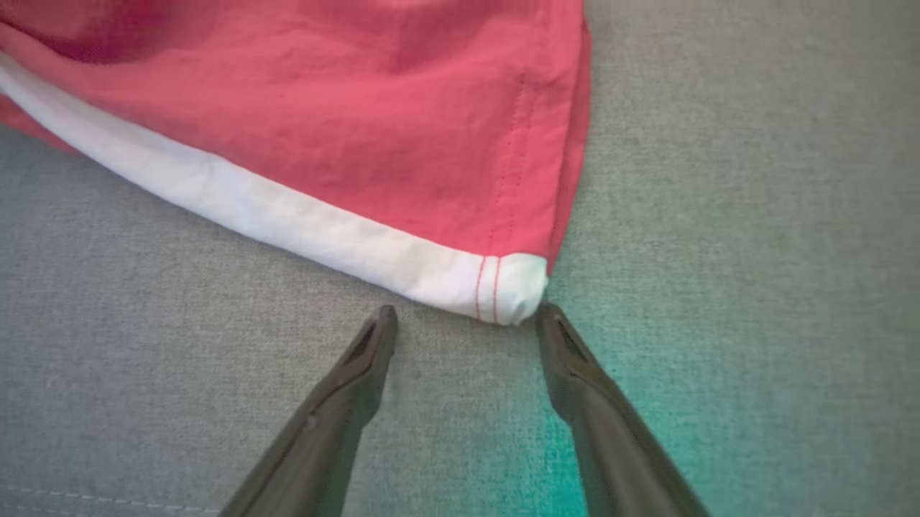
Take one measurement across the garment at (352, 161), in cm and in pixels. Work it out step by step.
Real size ≈ 16.0 cm
Edge pixels: (99, 161), (581, 161)
Apparent size = 581 - 99 = 482 px
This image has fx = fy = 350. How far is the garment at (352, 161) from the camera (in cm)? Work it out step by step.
Depth = focal length * real size / apparent size = 350 * 16.0 / 482 = 11.6 cm
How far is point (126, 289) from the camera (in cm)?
11.1
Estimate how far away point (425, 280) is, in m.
0.100
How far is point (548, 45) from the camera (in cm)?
11.8
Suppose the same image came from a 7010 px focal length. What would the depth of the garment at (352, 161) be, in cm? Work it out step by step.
Depth = focal length * real size / apparent size = 7010 * 16.0 / 482 = 232.7 cm
